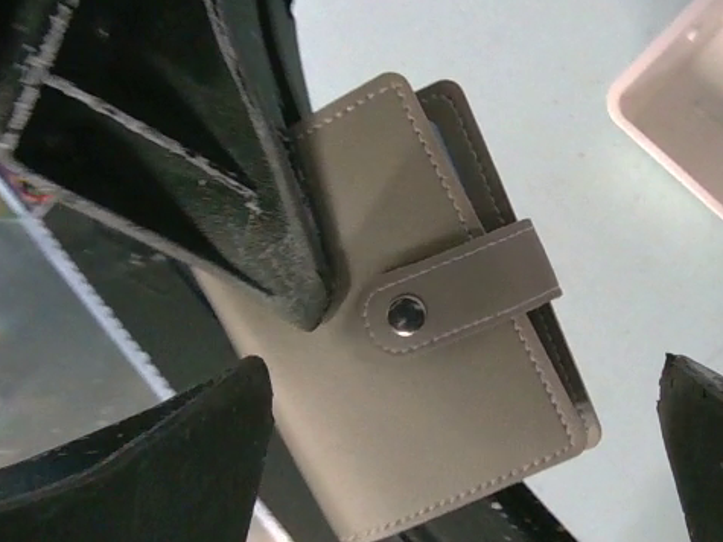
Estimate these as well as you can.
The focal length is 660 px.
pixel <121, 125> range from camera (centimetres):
16.4
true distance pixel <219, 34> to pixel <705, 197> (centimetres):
23.7
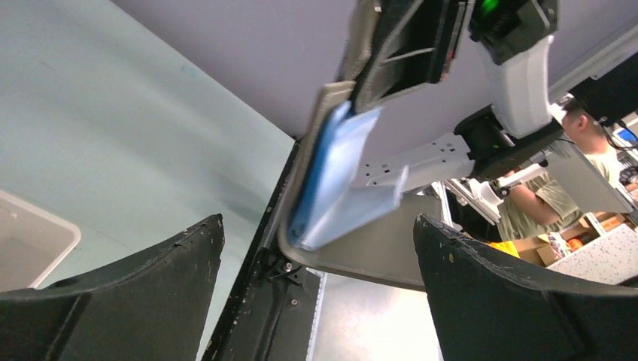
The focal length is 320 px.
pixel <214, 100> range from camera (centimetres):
66.3
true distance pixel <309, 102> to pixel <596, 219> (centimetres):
408.5
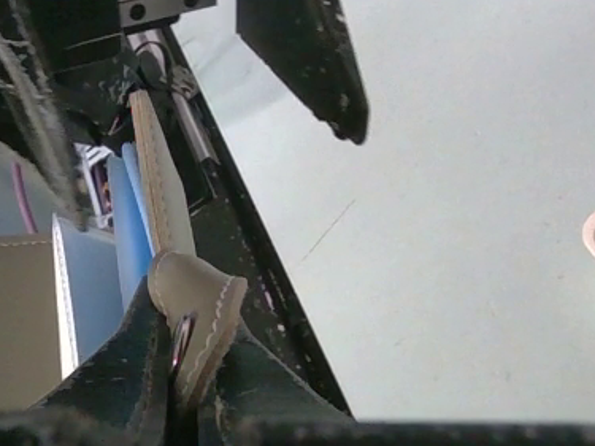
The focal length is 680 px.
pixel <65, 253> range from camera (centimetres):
19.3
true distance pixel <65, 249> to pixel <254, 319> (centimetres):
34.6
